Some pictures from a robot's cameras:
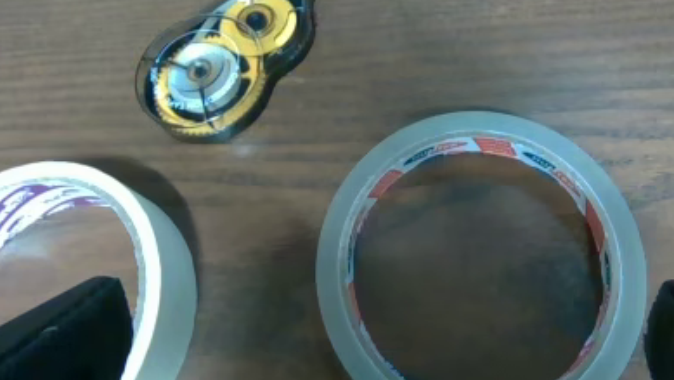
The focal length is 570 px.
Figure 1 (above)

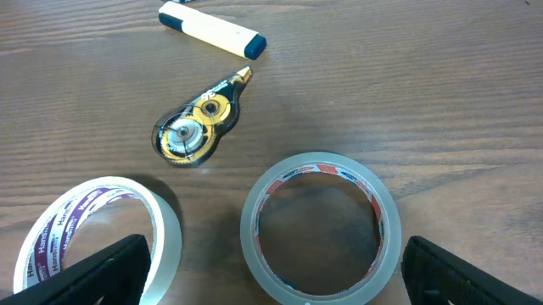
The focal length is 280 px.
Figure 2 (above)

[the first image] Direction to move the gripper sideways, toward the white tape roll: right.
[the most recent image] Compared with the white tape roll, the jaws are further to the right in the image.
